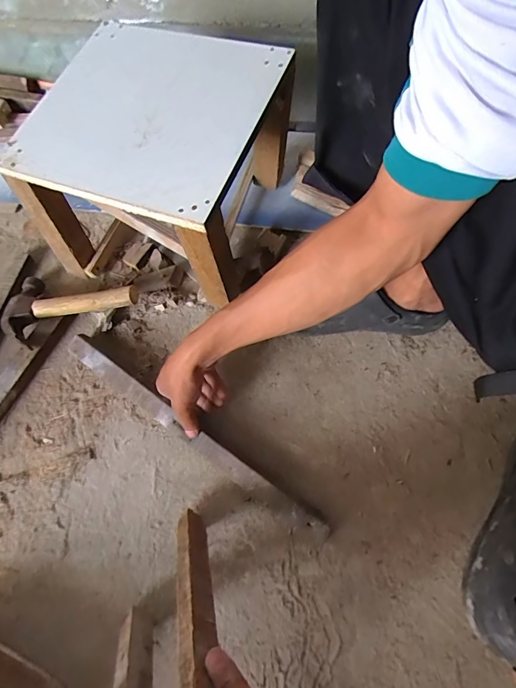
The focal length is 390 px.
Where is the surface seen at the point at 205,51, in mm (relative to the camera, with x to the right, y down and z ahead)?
(-66, -370, 478)

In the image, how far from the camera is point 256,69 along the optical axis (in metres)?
0.469

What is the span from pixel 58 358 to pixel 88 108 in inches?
13.78

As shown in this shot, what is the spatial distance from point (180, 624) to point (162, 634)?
14.6 centimetres

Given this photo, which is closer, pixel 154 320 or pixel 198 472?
pixel 198 472

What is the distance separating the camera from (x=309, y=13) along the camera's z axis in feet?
2.130

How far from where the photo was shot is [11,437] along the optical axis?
547mm

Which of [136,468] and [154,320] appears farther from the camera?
[154,320]

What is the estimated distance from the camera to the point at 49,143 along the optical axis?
0.448 meters

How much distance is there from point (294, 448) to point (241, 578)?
16.7 cm

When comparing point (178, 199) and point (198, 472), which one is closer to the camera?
point (178, 199)

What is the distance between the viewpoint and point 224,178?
41.0 cm

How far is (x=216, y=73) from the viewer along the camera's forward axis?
47.7 centimetres

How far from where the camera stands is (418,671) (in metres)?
0.447

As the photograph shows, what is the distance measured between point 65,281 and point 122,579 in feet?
1.464

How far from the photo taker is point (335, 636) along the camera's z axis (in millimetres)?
464

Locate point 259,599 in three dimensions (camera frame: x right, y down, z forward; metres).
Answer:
(0.001, 0.304, 0.477)

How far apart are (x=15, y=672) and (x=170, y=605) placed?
0.592 feet

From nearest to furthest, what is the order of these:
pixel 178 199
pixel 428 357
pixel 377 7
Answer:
pixel 377 7 < pixel 178 199 < pixel 428 357

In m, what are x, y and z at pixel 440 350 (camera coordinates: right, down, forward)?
(0.267, 0.008, 0.583)

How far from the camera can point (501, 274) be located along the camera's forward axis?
1.237 ft

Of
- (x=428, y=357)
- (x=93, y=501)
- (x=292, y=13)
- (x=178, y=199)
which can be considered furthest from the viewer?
(x=292, y=13)

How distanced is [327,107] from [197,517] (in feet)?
1.555
